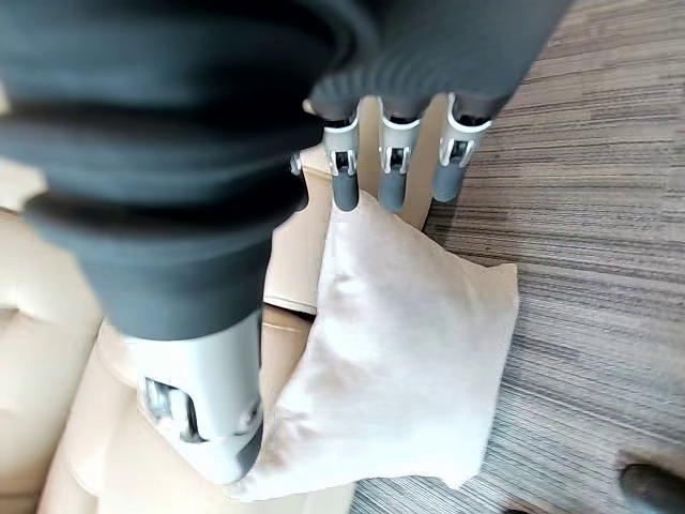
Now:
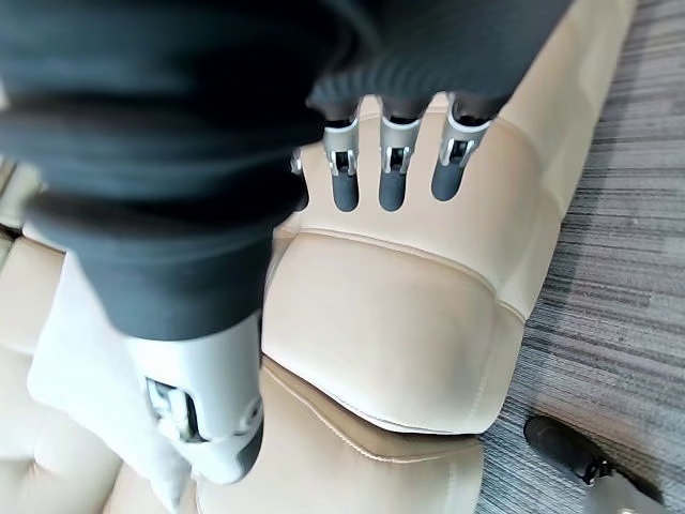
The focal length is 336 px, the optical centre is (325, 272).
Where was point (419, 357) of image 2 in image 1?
[318, 246]
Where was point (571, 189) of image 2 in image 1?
hidden
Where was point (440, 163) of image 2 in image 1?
on the gripper
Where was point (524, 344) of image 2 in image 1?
hidden
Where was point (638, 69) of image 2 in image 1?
hidden
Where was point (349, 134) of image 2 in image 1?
on the gripper
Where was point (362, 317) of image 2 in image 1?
hidden
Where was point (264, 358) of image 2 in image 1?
hidden
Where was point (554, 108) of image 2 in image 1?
hidden
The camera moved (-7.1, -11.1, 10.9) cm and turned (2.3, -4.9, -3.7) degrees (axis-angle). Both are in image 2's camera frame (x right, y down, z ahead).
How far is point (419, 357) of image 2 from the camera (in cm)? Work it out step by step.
Same point in image 1: (318, 246)
Lens distortion: small
Without the rotation = (318, 246) rotated by (-2.3, 4.9, 3.7) degrees = (348, 260)
Disparity in y = 260 - 357 = -97 px
Pixels from centre = 260 - 272 = -12 px
Depth = (focal length * move down - pixels from centre * move ahead) / disparity = (336 * (-11.1) - (-12) * 10.9) / (-97) = (-3729.6 - (-130.8)) / (-97) = -3598.8 / (-97) = 37.1 cm
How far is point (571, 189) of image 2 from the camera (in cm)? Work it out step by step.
Same point in image 1: hidden, so can't triangulate
Depth by eye: about 57.0 cm
